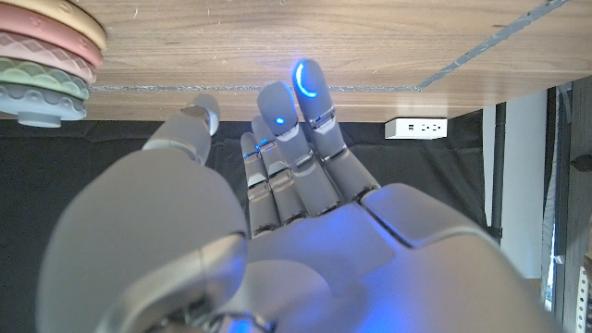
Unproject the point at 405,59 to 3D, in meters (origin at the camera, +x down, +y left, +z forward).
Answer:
(-0.132, -0.147, 0.266)

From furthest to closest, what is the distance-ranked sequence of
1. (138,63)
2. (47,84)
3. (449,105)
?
(449,105) → (138,63) → (47,84)

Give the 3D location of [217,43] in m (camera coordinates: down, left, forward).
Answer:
(-0.134, 0.084, 0.236)

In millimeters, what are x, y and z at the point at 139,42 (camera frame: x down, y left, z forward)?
(-134, 172, 234)

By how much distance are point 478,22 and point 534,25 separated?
2.24 inches

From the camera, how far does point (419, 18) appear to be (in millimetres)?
194

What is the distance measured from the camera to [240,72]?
307 mm

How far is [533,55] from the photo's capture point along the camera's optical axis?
25.6cm

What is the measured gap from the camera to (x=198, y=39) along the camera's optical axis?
0.23 meters

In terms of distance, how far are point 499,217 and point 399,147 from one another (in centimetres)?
28.9

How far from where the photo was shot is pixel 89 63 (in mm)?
198

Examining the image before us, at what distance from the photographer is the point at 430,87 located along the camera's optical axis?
0.35 meters

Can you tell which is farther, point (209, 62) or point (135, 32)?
point (209, 62)

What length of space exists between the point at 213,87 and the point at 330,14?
0.801 ft

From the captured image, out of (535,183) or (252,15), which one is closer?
(252,15)

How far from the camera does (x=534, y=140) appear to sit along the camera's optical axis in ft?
4.49

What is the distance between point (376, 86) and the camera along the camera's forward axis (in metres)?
0.35

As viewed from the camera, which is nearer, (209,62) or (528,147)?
(209,62)

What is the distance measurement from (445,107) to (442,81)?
0.17m

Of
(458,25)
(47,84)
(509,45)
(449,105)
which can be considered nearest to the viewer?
(47,84)

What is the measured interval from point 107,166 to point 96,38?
578mm

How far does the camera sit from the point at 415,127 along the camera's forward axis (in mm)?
560

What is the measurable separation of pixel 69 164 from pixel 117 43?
2.080 ft
